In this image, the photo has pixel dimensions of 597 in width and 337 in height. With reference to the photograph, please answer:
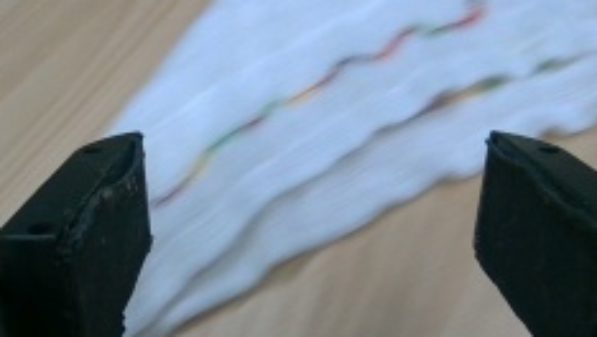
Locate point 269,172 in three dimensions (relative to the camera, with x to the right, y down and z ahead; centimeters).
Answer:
(-1.0, 0.1, 19.0)

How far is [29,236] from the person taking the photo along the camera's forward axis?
0.224 ft

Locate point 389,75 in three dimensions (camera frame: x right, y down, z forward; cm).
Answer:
(3.4, -3.5, 21.1)

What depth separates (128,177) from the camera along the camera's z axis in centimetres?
9.3

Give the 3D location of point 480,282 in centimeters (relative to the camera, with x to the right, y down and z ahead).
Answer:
(5.5, 3.4, 16.7)

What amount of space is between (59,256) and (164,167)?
0.412ft

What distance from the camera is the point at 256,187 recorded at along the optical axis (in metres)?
0.187

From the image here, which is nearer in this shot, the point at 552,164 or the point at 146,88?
the point at 552,164

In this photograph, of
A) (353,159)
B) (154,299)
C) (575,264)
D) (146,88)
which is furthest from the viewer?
(146,88)

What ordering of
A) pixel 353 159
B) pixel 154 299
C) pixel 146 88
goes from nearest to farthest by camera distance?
pixel 154 299 → pixel 353 159 → pixel 146 88

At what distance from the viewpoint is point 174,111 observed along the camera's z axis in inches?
8.16

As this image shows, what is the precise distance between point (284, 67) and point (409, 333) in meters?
0.110

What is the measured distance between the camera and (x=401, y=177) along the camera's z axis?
0.188 m

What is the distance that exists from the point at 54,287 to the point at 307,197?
11.9cm

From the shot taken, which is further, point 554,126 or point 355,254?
point 554,126

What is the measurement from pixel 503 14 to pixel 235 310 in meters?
0.154

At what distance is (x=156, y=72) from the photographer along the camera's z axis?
218mm

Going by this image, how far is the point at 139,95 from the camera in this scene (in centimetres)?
21.2

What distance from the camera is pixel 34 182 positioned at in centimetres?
19.1

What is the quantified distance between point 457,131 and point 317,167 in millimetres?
51

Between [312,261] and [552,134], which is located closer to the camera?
[312,261]

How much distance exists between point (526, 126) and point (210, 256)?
0.385 feet

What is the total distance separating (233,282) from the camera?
16.8cm
